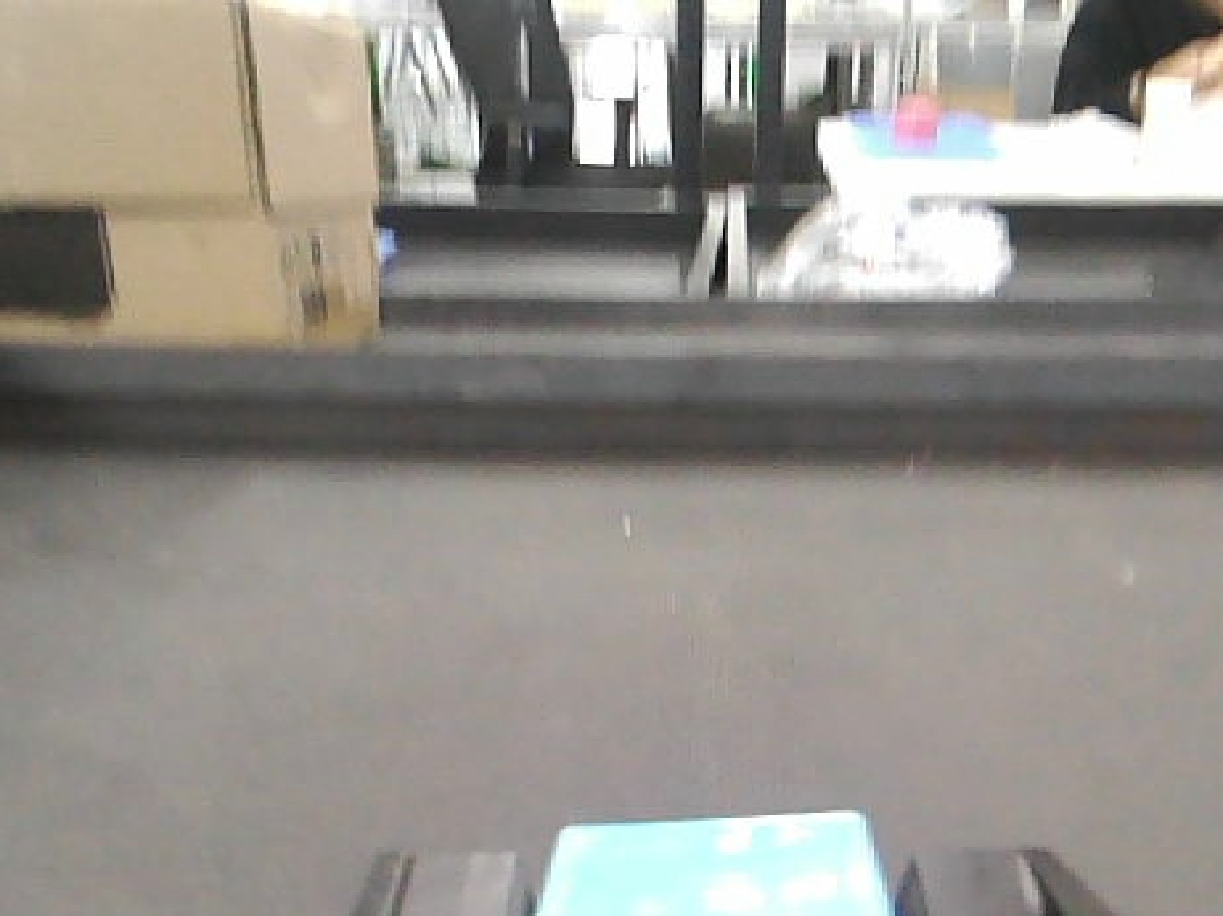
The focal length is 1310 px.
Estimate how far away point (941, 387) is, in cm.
87.0
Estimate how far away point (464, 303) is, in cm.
108.6
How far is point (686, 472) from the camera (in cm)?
87.1
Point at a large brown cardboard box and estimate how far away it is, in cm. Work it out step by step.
Position in the image: (70, 276)
Opposite edges: (120, 213), (120, 342)
Span in the image = 342 - 213 = 129 px
Actual span ~ 8.5 cm
Distance = focal length * actual span / span in the image = 1310 * 8.5 / 129 = 86.3 cm
